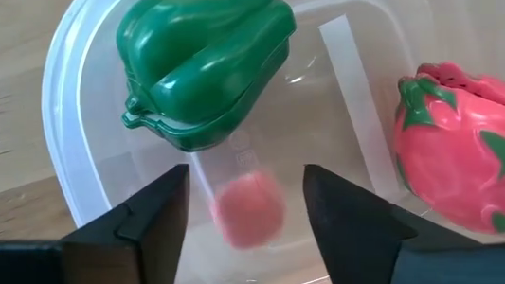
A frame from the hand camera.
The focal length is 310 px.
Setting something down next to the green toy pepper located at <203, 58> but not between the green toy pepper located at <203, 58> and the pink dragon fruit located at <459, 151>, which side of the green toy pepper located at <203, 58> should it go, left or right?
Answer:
left
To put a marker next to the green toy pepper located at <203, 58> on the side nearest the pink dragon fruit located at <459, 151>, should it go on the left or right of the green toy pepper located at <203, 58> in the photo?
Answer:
right
